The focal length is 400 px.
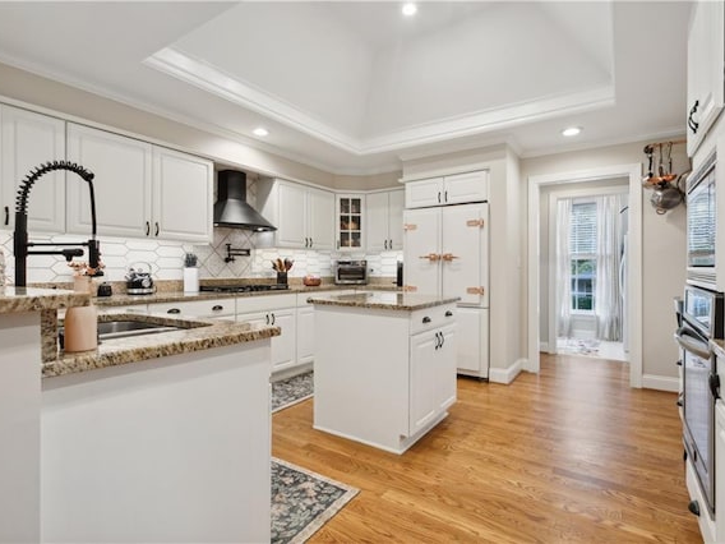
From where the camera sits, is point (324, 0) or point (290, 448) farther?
point (324, 0)

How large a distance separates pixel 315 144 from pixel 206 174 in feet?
3.91

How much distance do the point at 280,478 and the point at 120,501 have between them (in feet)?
4.11

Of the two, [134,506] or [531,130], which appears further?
[531,130]

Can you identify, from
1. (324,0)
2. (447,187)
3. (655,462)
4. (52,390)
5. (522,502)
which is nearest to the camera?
(52,390)

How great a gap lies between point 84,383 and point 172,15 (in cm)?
207

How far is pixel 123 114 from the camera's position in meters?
2.97

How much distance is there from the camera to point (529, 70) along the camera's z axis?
337cm

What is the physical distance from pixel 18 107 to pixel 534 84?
3.82m

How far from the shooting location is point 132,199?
3.04 meters

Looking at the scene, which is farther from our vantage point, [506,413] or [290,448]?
[506,413]

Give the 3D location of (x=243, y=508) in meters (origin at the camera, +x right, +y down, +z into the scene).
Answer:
(-0.40, 0.79, 1.30)

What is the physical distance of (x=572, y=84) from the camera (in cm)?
332

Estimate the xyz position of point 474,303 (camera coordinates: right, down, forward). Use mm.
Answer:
(1147, 323, 4122)

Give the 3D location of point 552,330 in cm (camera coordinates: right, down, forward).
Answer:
(254, 78, 539)

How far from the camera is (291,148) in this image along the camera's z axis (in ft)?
14.1

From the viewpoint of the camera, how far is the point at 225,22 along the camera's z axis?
2690 mm

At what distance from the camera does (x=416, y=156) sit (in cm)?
445

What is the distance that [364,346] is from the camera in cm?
259

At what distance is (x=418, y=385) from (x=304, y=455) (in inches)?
32.2

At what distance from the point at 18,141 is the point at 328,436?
9.04ft

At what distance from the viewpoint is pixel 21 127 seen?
2.44m

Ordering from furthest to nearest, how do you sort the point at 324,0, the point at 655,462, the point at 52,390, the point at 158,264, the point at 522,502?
1. the point at 158,264
2. the point at 324,0
3. the point at 655,462
4. the point at 522,502
5. the point at 52,390
